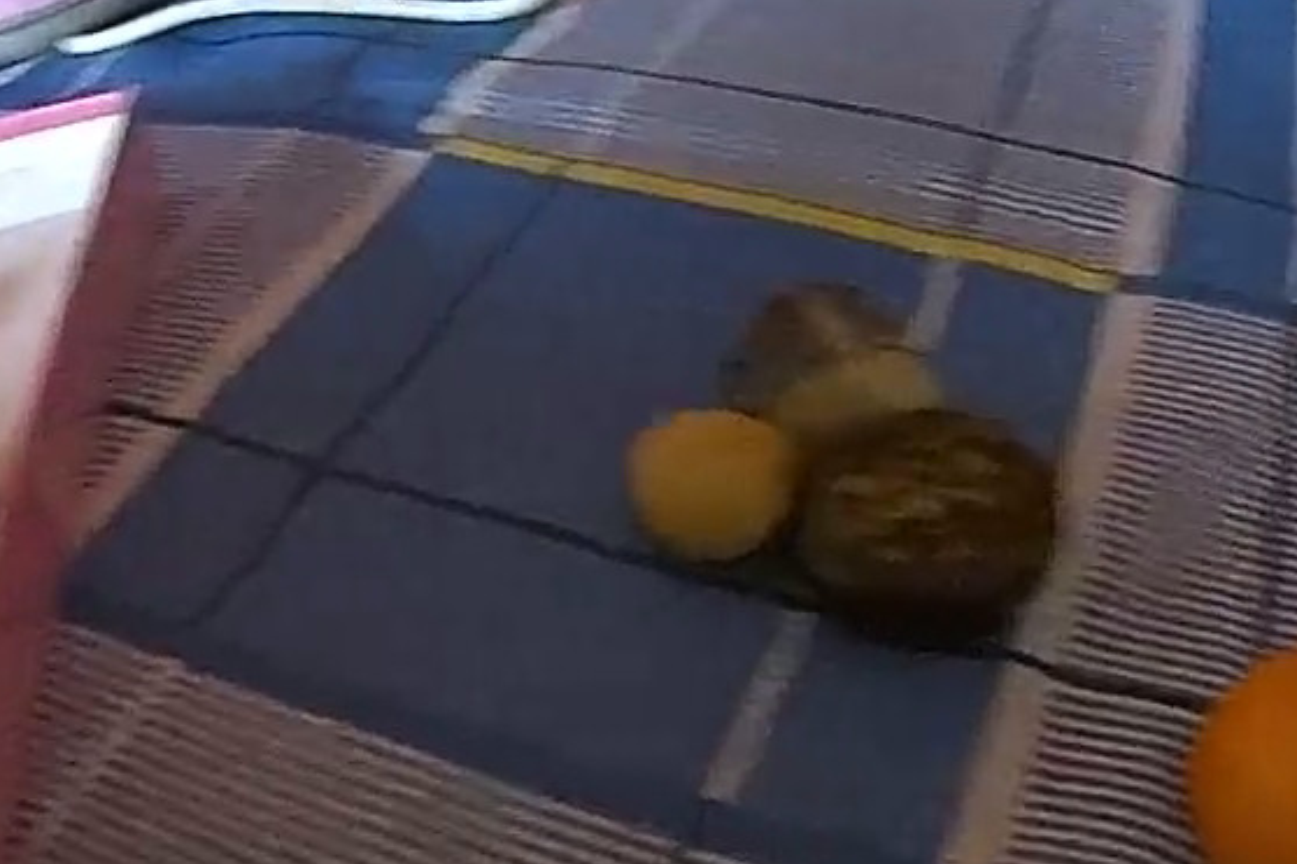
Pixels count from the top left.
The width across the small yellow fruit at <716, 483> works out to 3 centimeters.
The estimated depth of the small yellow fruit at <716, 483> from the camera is 23 centimeters.
